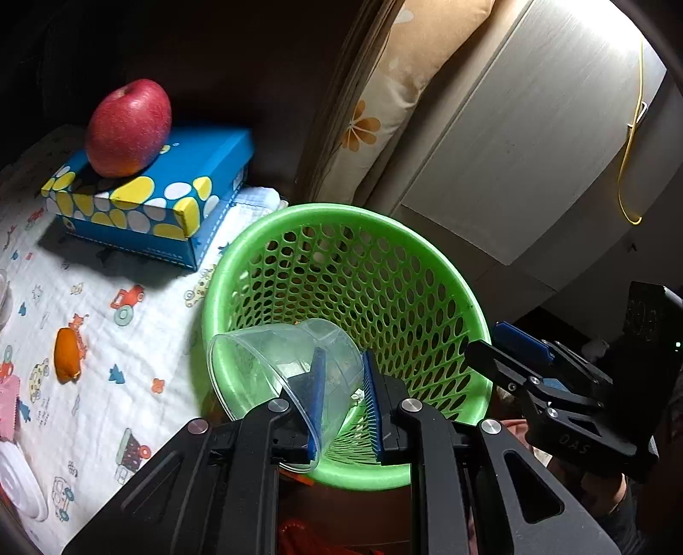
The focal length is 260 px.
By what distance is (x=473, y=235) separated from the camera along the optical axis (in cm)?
58.7

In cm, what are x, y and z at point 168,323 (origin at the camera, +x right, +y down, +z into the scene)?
(-15.1, 2.9, 19.5)

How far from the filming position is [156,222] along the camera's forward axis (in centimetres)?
16.5

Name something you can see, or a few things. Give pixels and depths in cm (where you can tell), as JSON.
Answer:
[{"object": "clear cup", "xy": [281, 366]}, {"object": "bin", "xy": [407, 258], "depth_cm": 31.1}]

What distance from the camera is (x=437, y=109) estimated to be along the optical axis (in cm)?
46.2

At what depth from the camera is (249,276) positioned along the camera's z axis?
0.237 meters

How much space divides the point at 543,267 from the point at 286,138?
79.9 cm

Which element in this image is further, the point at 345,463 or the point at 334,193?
the point at 334,193

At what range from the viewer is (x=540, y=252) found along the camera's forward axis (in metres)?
0.598

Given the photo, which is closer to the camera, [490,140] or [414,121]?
[490,140]

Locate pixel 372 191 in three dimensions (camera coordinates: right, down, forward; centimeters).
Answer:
(10.7, -33.1, 83.3)

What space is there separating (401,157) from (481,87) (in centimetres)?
32.7

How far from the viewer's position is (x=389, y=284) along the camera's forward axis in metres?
0.346

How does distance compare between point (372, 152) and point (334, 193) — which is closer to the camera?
point (372, 152)

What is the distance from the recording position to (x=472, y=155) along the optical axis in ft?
1.417

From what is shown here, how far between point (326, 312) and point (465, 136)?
427 millimetres

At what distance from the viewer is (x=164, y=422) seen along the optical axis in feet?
0.499

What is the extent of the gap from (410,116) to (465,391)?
70.4 cm
